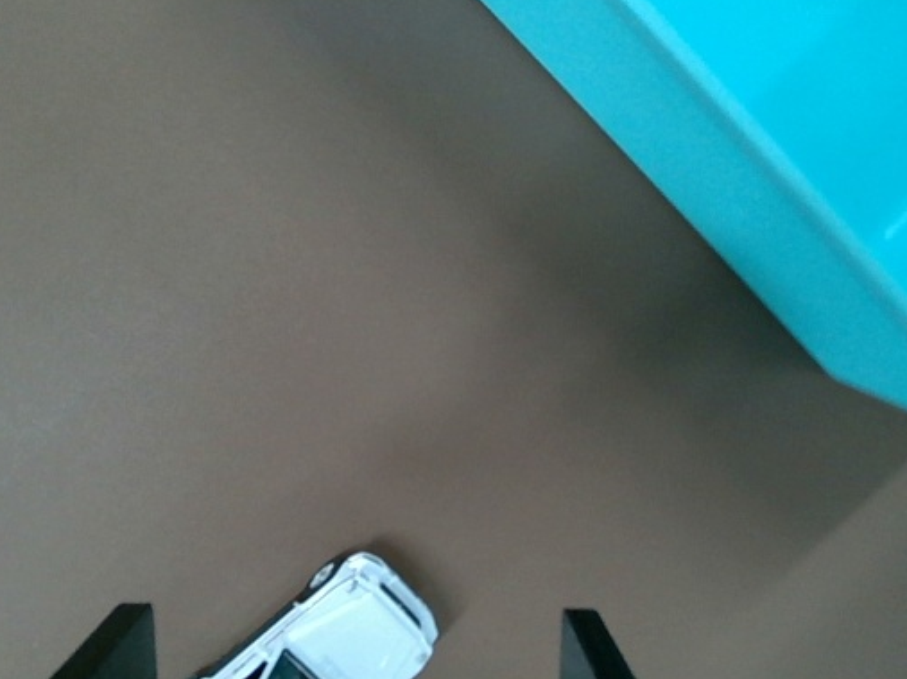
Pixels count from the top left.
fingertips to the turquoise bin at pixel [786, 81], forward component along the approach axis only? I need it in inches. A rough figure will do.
4 inches in the pointing direction.
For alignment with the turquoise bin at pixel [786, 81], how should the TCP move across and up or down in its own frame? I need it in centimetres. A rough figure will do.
The gripper should go 15 centimetres to the right and 16 centimetres up.
